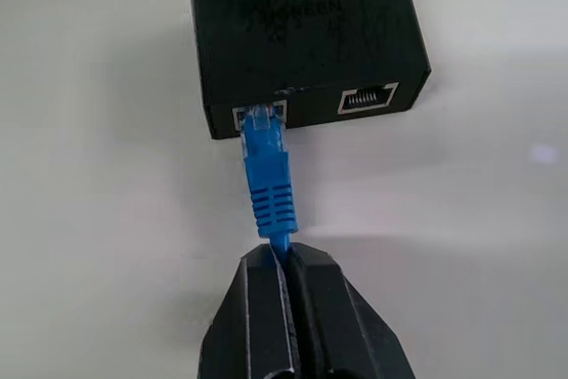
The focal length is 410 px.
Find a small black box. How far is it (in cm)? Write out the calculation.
Pixel: (331, 58)
Endpoints: (199, 68), (422, 42)
Size in the image = sqrt((422 - 199)^2 + (68 - 42)^2) = 225 px
True size ≈ 5.4 cm
Distance = focal length * true size / size in the image = 410 * 5.4 / 225 = 9.8 cm
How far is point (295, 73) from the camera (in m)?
0.095
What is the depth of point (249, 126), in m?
0.094
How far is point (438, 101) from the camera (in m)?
0.111
